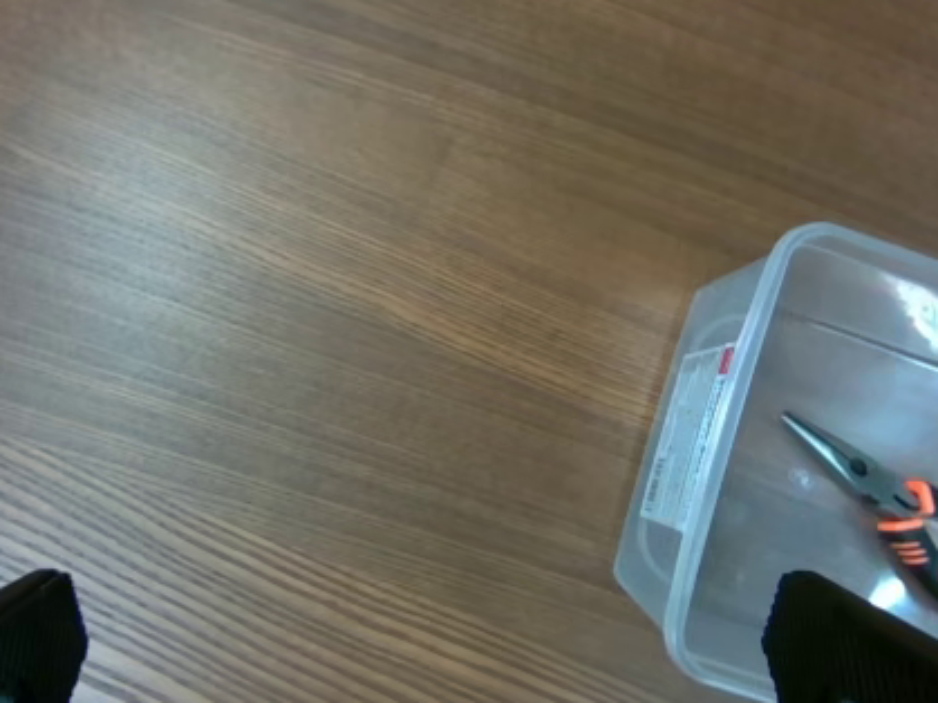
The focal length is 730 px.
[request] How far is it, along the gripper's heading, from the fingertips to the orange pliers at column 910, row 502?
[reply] 227 mm
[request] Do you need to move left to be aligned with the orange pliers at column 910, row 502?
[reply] no
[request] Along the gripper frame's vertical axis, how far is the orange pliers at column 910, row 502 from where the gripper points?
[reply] down 162 mm
